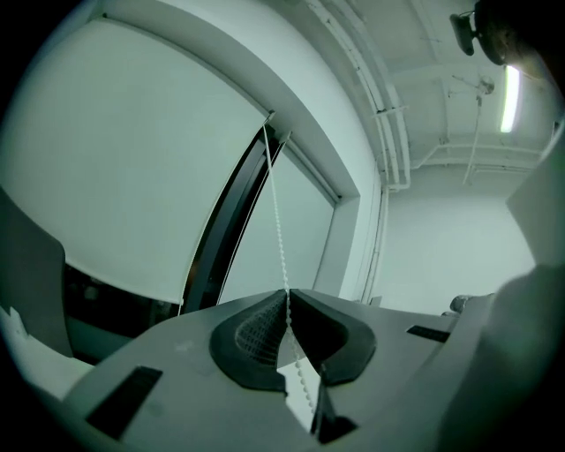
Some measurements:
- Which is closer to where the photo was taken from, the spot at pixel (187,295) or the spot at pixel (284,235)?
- The spot at pixel (187,295) is in front.
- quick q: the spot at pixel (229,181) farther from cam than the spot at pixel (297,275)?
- no
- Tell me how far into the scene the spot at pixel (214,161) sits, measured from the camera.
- That's 41.7 cm.
